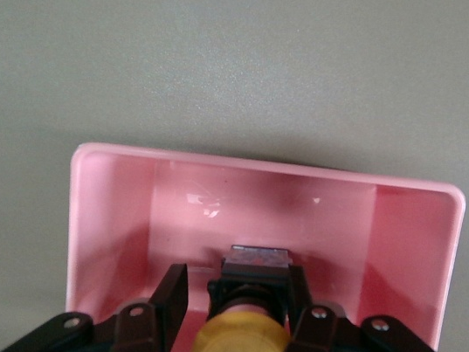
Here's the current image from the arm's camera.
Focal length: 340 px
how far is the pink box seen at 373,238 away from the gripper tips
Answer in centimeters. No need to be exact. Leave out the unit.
8
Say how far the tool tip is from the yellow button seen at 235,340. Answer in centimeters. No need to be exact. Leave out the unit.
5
